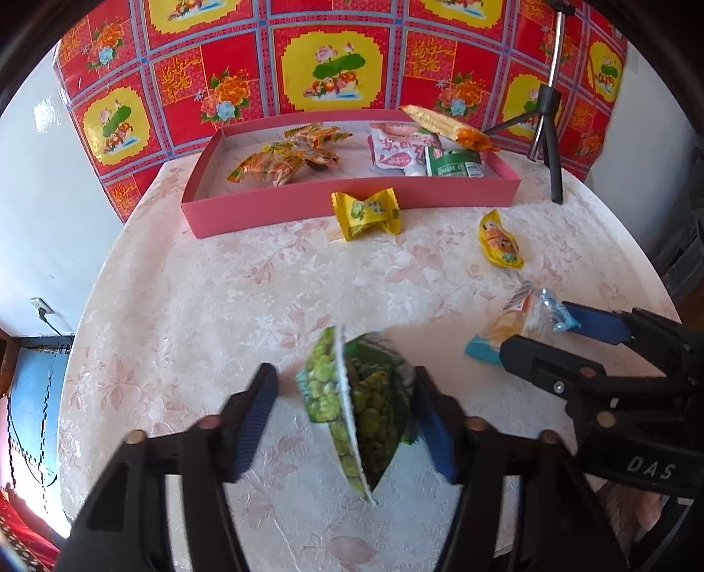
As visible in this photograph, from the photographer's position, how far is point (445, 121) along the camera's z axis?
18.3 cm

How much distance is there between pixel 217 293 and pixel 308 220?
0.081m

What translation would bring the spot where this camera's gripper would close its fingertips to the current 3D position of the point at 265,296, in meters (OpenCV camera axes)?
(-0.042, -0.037, 0.017)

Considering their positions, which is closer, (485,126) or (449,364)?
(449,364)

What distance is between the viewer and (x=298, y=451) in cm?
10.2

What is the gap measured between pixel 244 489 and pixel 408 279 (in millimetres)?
141

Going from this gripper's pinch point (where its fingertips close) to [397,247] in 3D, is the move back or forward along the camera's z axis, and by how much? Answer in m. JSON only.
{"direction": "forward", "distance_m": 0.039}

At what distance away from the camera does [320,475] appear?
0.096 m

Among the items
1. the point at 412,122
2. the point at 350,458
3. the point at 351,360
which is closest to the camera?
the point at 350,458

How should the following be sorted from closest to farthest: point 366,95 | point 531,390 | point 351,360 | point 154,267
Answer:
point 351,360
point 531,390
point 154,267
point 366,95

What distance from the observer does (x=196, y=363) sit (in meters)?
0.123

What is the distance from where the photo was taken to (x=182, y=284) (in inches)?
5.97

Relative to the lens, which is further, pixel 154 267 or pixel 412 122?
pixel 412 122

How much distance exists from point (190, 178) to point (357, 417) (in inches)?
7.94

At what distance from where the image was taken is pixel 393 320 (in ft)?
0.457

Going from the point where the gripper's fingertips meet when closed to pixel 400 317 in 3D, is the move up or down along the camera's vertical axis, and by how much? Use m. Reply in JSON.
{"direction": "up", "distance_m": 0.025}

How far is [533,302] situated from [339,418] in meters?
0.111

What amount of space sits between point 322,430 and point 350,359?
0.044 metres

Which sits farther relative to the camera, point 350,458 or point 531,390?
point 531,390

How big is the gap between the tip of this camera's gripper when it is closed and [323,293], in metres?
0.043

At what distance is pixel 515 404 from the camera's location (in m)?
0.111

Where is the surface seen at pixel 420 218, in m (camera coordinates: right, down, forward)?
(0.060, -0.061, 0.188)

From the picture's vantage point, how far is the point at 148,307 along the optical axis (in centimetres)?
14.0

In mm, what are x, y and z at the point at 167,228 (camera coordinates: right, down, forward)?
(-142, -58, 183)

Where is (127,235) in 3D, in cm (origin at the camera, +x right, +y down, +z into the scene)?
(-18.9, -5.7, 18.0)

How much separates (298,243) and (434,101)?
0.889 ft

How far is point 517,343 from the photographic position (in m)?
0.099
